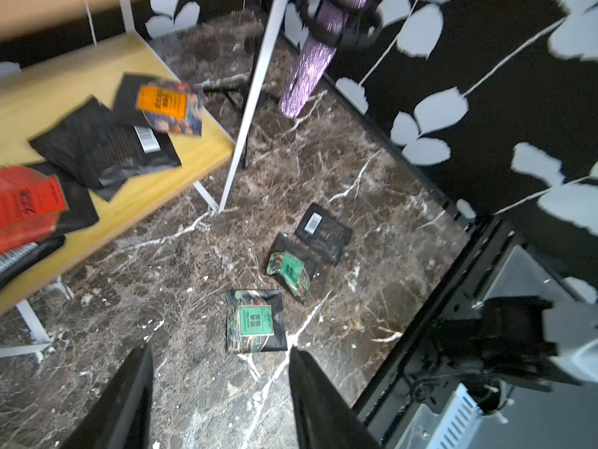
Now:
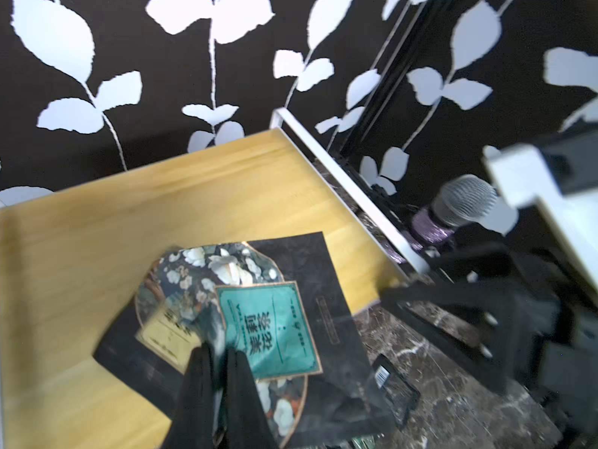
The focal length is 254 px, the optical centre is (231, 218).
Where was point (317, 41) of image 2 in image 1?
out of view
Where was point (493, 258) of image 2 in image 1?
moved
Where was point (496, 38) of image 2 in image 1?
out of view
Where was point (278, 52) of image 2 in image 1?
out of view
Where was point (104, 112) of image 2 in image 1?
out of view
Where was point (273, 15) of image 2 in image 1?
out of view
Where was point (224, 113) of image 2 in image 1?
out of view
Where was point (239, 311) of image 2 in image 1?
moved
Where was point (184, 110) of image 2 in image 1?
out of view
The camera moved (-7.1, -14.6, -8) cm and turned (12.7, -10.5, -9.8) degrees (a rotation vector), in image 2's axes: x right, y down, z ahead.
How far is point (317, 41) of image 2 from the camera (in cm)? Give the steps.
In image 1: out of view, so can't triangulate
Estimated depth ~ 49.5 cm
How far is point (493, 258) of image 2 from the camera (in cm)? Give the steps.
In image 1: it moved, so can't triangulate
Estimated depth ~ 19.4 cm
